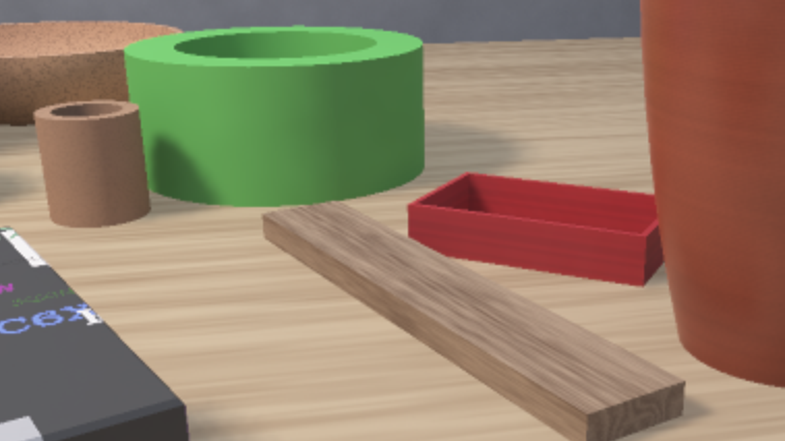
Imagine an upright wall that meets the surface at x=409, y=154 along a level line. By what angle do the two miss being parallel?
0°

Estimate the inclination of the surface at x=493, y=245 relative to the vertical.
0°

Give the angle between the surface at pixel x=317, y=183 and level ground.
90°

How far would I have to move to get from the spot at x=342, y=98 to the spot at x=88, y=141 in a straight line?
0.08 meters

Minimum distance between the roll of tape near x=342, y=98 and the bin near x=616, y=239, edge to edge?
0.04 meters

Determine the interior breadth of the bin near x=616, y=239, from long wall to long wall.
0.04 meters

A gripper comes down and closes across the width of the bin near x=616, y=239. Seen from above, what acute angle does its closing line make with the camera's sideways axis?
61°

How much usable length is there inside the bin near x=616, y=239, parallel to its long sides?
0.07 meters

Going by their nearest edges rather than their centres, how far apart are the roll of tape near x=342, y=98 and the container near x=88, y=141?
0.01 meters

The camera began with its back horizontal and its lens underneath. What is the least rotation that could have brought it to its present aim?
73°

